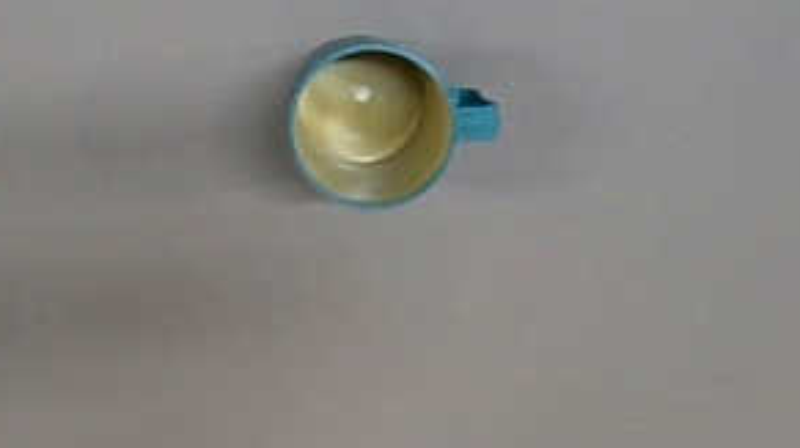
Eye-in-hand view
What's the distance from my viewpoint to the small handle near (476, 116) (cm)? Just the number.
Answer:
57.2
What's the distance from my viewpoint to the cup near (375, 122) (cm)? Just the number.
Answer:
60.7
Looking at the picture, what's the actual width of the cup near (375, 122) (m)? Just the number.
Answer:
0.098
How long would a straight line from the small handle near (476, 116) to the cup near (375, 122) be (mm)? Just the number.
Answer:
63
